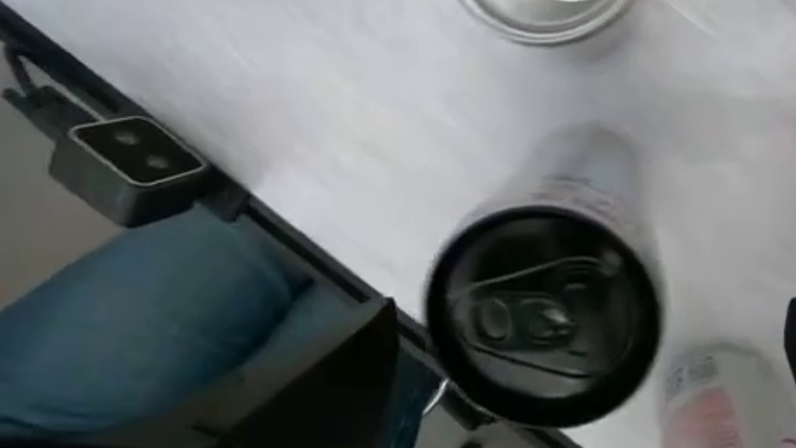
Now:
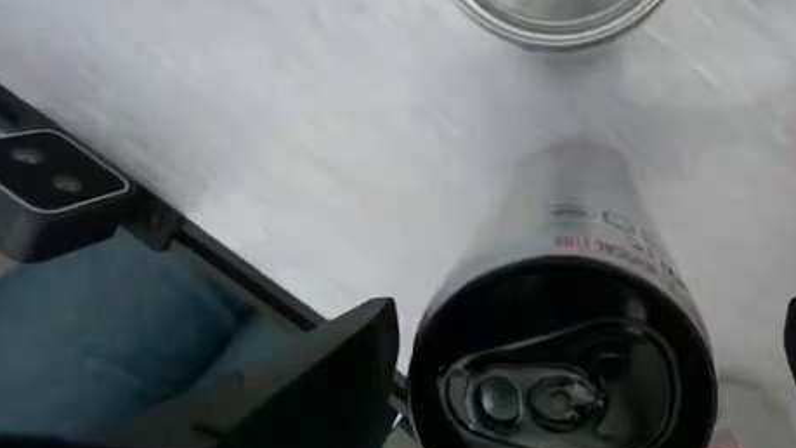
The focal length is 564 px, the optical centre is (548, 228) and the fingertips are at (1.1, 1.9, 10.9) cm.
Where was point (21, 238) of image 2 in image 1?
[124, 206]
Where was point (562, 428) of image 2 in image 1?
[543, 344]
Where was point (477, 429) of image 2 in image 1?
[478, 345]
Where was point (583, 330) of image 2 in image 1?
[558, 266]
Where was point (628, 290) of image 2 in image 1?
[594, 235]
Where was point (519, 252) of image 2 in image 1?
[508, 204]
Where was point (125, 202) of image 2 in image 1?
[201, 178]
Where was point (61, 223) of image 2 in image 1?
[153, 193]
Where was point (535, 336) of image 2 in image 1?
[520, 270]
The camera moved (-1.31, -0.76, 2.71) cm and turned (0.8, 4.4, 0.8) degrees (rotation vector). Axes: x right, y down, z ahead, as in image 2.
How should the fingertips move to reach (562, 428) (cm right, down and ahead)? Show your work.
Match in image 1: (543, 344)
Lens distortion: small
Corrected for the turn = (543, 344) rotated by (-0.8, -4.4, -0.8) degrees = (501, 353)
Shift in y = 353 - 428 = -75 px
Pixels from centre = 353 - 228 = 125 px
Depth = (focal length × move down - pixels from centre × move ahead) / shift = (564 × (-0.76) - 125 × 2.71) / (-75) = (-428.64 - 338.75) / (-75) = -767.39 / (-75) = 10.2 cm
Right of the camera = (x - centre x) × depth / focal length = (562 - 548) × 10.2 / 564 = 0.3 cm
Down from the camera = (y - centre y) × depth / focal length = (428 - 228) × 10.2 / 564 = 3.6 cm
From the fingertips = (right, down, depth) - fingertips = (0.3, 3.6, 10.2) - (1.1, 1.9, 10.9) = (-0.8, 1.7, -0.7) cm
Between the fingers? maybe
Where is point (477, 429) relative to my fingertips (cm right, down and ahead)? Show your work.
Match in image 1: (478, 345)
Lens distortion: small
Corrected for the turn = (478, 345) rotated by (-0.8, -4.4, -0.8) degrees = (435, 356)
Shift in y = 356 - 429 = -73 px
Pixels from centre = 356 - 228 = 128 px
Depth = (focal length × move down - pixels from centre × move ahead) / shift = (564 × (-0.76) - 128 × 2.71) / (-73) = (-428.64 - 346.88) / (-73) = -775.52 / (-73) = 10.6 cm
Right of the camera = (x - centre x) × depth / focal length = (477 - 548) × 10.6 / 564 = -1.3 cm
Down from the camera = (y - centre y) × depth / focal length = (429 - 228) × 10.6 / 564 = 3.8 cm
From the fingertips = (right, down, depth) - fingertips = (-1.3, 3.8, 10.6) - (1.1, 1.9, 10.9) = (-2.4, 1.9, -0.3) cm
Between the fingers? maybe
